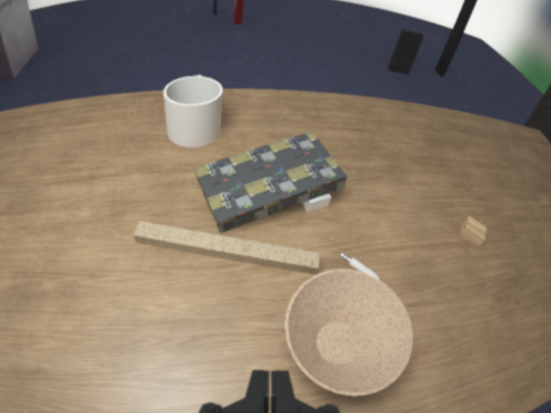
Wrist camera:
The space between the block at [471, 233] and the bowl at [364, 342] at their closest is 19.3 centimetres.
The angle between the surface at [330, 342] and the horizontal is 0°.
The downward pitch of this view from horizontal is 49°.
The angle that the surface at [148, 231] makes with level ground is 2°.
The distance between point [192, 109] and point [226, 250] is 19.1 centimetres.
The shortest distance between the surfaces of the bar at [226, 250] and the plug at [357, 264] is 2.8 centimetres.
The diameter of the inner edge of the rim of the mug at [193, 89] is 7.4 centimetres.
